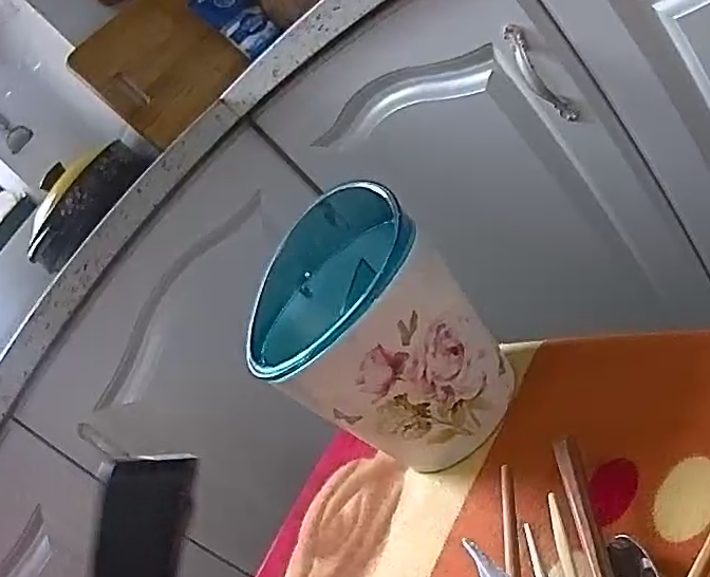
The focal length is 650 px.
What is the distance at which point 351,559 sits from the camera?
0.372m

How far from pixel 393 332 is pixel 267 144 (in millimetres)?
614

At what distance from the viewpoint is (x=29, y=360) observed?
664 mm

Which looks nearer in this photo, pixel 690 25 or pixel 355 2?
pixel 690 25

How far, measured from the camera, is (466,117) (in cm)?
65.8

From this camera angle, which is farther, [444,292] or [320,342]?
[444,292]

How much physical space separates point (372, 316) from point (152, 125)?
2.946ft

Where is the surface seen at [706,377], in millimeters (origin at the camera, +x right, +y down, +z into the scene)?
(164, 37, 273)

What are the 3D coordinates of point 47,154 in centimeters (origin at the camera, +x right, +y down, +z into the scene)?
(-63.9, -31.2, 122.6)

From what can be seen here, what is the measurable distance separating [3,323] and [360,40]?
89.7 cm

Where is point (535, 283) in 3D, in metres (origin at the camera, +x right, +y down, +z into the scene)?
(0.224, -0.009, 0.803)

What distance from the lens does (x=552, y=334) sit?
869 mm

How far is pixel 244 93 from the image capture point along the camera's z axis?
2.590ft

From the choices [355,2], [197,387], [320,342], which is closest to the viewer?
[320,342]

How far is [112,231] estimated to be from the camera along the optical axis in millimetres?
731

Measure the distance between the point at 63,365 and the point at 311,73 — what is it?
0.420m

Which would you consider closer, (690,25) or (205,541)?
(690,25)

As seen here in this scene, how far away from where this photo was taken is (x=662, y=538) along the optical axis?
0.227m

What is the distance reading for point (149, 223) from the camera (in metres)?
0.777

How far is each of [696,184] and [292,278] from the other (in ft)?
1.243

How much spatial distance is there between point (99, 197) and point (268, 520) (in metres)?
0.608

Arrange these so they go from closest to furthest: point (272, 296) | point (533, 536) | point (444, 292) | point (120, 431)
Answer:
point (533, 536), point (444, 292), point (272, 296), point (120, 431)

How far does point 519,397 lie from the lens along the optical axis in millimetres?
367
